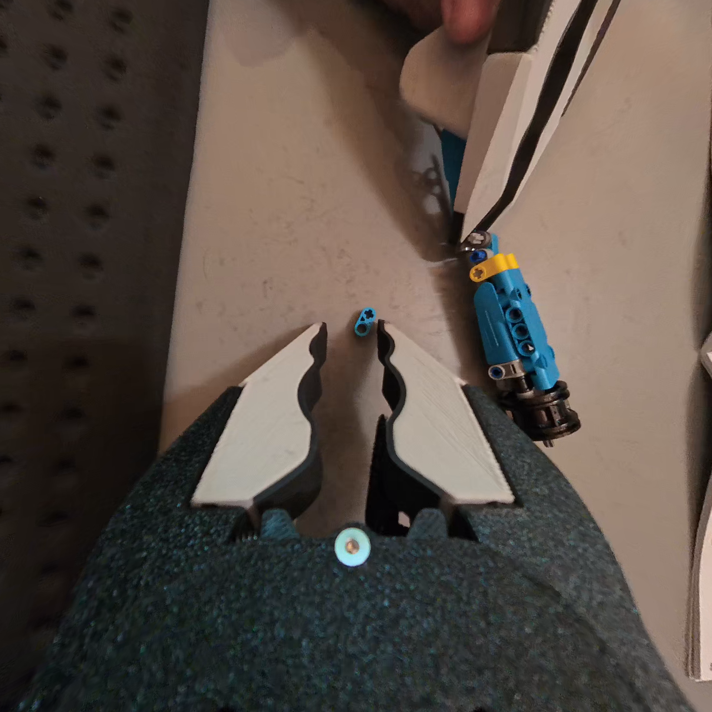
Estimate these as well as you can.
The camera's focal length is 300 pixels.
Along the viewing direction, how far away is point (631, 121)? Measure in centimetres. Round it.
Close to 17 centimetres.
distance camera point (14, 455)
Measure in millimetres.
Estimated at 123 millimetres.
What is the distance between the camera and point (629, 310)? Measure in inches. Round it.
About 7 inches.
